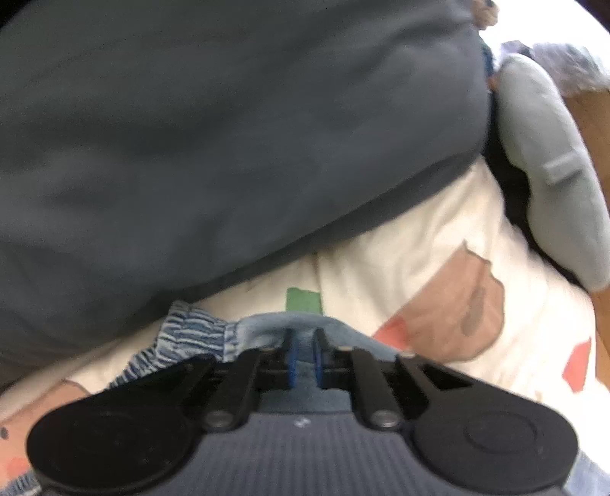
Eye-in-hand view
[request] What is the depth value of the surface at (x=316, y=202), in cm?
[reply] 15.0 cm.
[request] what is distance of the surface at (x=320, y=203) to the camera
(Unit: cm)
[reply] 15.2 cm.
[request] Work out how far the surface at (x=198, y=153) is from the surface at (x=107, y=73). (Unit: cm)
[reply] 5.4 cm.
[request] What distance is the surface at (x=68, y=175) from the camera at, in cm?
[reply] 8.3 cm.
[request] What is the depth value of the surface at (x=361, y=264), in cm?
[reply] 19.7 cm.
